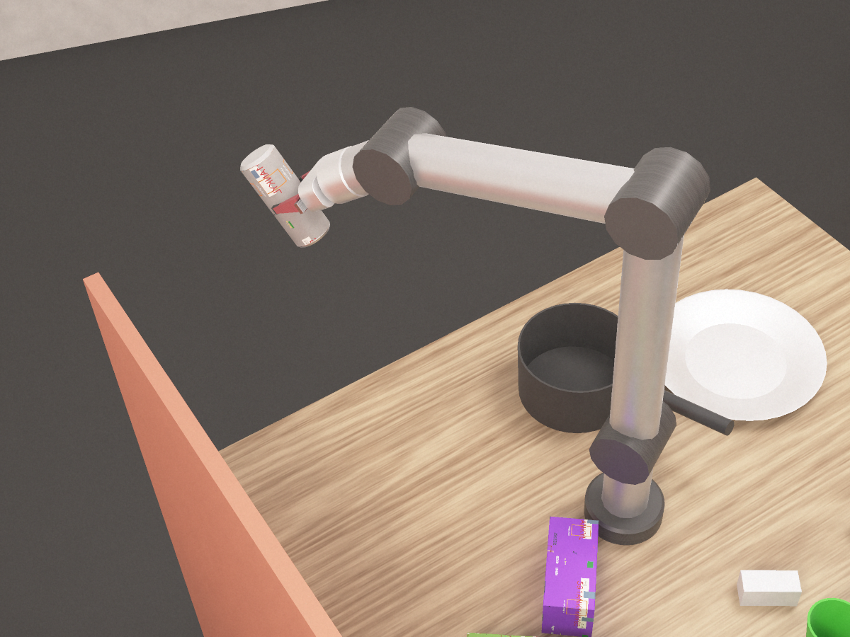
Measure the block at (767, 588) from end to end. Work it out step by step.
Real span ≈ 7.8 cm
Opposite edges: (737, 588), (800, 588)
Span in the image = 800 - 737 = 63 px
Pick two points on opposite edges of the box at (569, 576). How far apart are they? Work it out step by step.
Real span ≈ 6.2 cm
Opposite edges: (546, 575), (596, 578)
Span in the image = sqrt((596 - 546)^2 + (578 - 575)^2) = 50 px
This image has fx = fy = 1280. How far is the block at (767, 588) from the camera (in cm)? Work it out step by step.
Depth = focal length * real span / span in the image = 1280 * 7.8 / 63 = 158.5 cm
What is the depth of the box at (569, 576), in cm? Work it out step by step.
Depth = focal length * real span / span in the image = 1280 * 6.2 / 50 = 158.7 cm
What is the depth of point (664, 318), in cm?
141.8
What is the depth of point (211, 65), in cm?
353.1
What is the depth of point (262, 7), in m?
3.683
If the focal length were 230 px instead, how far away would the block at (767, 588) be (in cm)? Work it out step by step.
Depth = focal length * real span / span in the image = 230 * 7.8 / 63 = 28.5 cm
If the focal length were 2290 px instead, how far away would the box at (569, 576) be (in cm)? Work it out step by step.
Depth = focal length * real span / span in the image = 2290 * 6.2 / 50 = 284.0 cm
